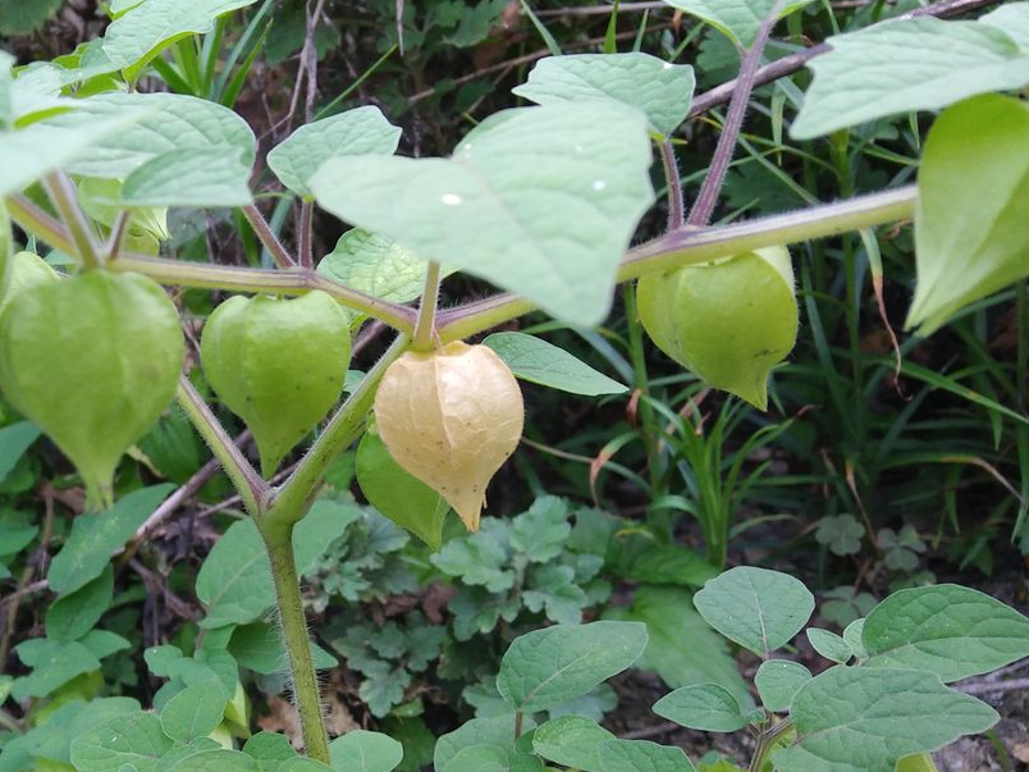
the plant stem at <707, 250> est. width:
0.5 cm.
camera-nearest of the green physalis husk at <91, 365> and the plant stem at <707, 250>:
The green physalis husk.
